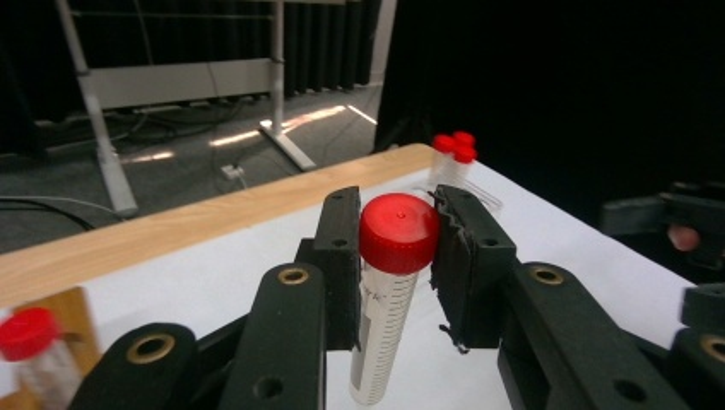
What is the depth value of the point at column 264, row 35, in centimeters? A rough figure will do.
207 cm, roughly.
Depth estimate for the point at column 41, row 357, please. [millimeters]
Its depth is about 158 mm.
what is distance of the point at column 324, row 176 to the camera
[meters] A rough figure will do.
Roughly 0.57 m.
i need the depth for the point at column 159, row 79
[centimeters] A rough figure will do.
About 148 cm.
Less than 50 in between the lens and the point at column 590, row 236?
Yes
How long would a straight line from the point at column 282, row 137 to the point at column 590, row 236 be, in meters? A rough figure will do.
Approximately 1.59 m.
